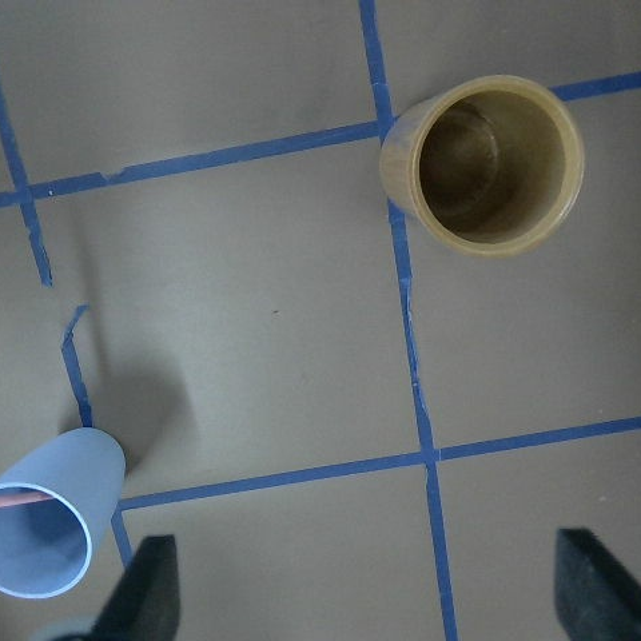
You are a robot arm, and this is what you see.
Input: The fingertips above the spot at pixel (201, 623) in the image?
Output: yes
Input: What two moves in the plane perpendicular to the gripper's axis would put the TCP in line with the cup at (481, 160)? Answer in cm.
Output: right: 9.2, then up: 13.2
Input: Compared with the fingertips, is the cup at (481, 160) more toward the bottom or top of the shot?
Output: top
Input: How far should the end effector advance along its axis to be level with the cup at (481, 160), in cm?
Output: 25.1
